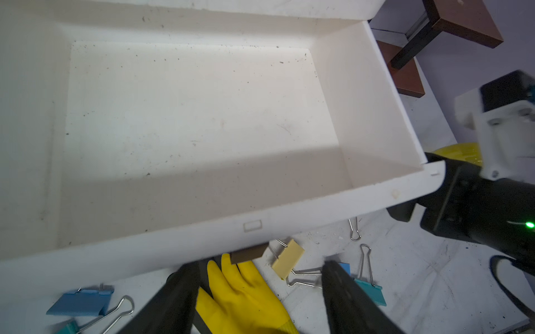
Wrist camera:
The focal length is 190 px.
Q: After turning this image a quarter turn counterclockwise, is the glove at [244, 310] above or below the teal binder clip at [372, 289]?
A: Below
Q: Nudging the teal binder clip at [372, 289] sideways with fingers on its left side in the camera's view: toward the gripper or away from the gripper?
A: Away from the gripper
